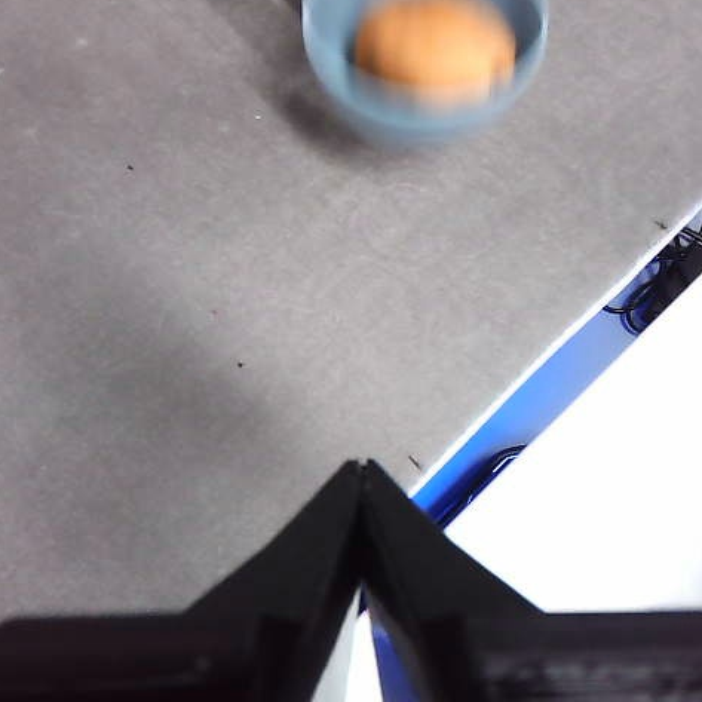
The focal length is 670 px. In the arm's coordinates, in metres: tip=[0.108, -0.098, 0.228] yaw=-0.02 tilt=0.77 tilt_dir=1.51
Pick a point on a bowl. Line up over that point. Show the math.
Bowl: pixel (425, 64)
Going straight down, the gripper lands at: (345, 590)
Error right in the picture ≈ 0.041 m
Error up in the picture ≈ 0.268 m
Picture right, in the arm's axes = (cos(yaw), sin(yaw)) = (cos(-0.02), sin(-0.02)) = (1.000, -0.020)
Picture up, in the arm's axes = (-sin(yaw), cos(yaw)) = (0.020, 1.000)
Move = error right · picture right + error up · picture up = 0.041 · (1.000, -0.020) + 0.268 · (0.020, 1.000) = (0.046, 0.267) m
New position = tip + move = (0.108, -0.098) + (0.046, 0.267) = (0.154, 0.169) m
Length of the move = √(0.046² + 0.267²) = 0.271 m
Lined up already (within 0.02 m)? 0.271 ≥ 0.02, so no
